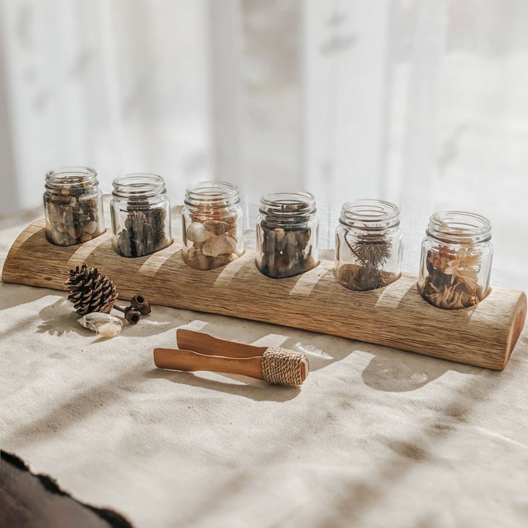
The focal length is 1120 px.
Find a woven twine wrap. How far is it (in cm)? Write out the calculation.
Position in the image: (283, 366)
Edge pixels: (262, 360), (307, 373)
Size in the image = sqrt((307 - 262)**2 + (373 - 360)**2) = 47 px
Physical size ~ 3.4 cm
Depth = focal length * physical size / size in the image = 1120 * 3.4 / 47 = 81.0 cm
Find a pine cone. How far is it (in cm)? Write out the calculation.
Position in the image: (90, 290)
Edge pixels: (68, 272), (111, 308)
Size in the image = sqrt((111 - 68)**2 + (308 - 272)**2) = 56 px
Physical size ~ 4.6 cm
Depth = focal length * physical size / size in the image = 1120 * 4.6 / 56 = 92.0 cm
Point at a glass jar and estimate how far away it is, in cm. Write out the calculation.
Position in the image: (455, 260)
Edge pixels: (448, 308), (462, 212)
Size in the image = sqrt((462 - 448)**2 + (308 - 212)**2) = 97 px
Physical size ~ 7.4 cm
Depth = focal length * physical size / size in the image = 1120 * 7.4 / 97 = 85.4 cm
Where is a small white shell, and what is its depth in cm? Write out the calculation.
Position in the image: (102, 324)
Edge pixels: (77, 319), (121, 328)
Size in the image = sqrt((121 - 77)**2 + (328 - 319)**2) = 45 px
Physical size ~ 3.5 cm
Depth = focal length * physical size / size in the image = 1120 * 3.5 / 45 = 87.1 cm
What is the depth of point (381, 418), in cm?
77.3
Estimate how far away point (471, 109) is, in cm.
109.4
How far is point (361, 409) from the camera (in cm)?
78.4
